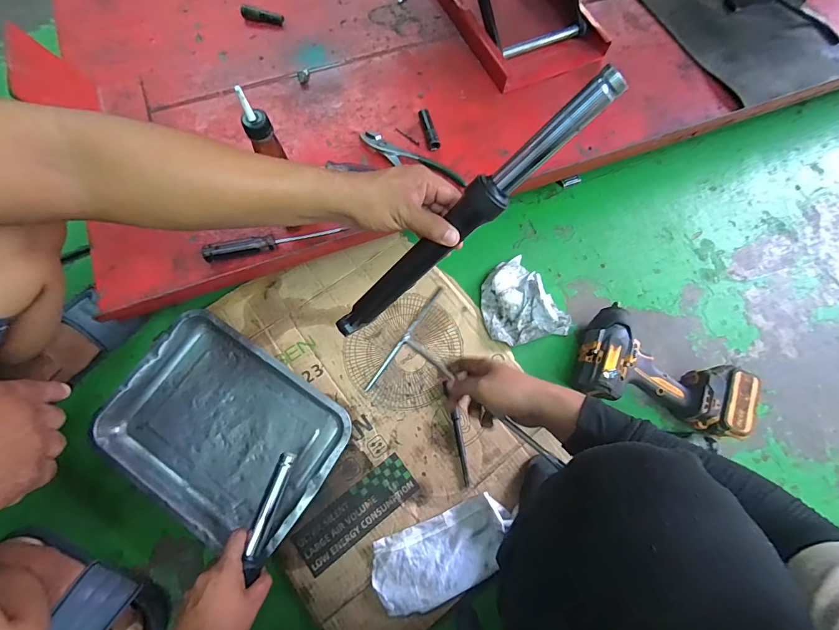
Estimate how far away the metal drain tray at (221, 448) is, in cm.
61.0
